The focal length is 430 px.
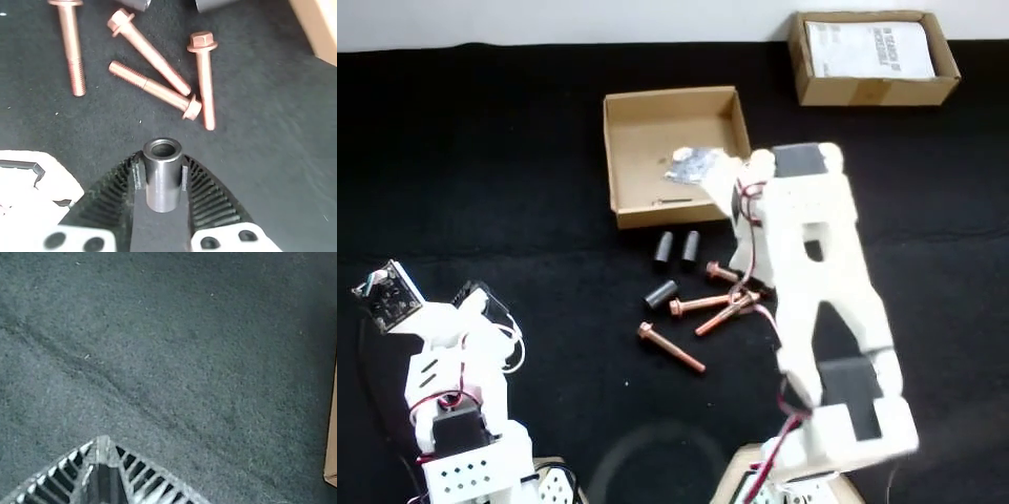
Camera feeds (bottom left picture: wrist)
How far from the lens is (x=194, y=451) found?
22.1cm

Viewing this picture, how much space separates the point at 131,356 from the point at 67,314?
40 mm

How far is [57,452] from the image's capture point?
18.7cm

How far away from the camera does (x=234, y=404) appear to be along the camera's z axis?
0.249m

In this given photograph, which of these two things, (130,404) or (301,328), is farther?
(301,328)

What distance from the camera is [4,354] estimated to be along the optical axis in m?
0.195

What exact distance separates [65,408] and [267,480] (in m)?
0.117

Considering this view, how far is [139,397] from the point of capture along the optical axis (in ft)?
0.724

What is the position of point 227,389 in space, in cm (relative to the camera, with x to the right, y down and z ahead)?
(3.4, 0.6, 25.3)

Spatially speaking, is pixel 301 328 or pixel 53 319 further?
pixel 301 328

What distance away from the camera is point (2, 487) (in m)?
0.168

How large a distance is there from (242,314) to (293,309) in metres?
0.052

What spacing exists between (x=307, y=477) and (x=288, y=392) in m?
0.055

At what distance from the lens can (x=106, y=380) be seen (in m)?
0.215

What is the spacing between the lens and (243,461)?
234 millimetres

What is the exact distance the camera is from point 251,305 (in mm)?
299

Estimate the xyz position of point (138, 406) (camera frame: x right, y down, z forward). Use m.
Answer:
(-0.015, 0.015, 0.217)

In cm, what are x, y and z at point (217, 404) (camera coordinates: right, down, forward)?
(2.7, 1.5, 24.4)

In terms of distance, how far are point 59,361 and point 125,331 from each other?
0.147 feet

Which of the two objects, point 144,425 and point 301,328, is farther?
point 301,328

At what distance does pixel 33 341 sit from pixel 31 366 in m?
0.014
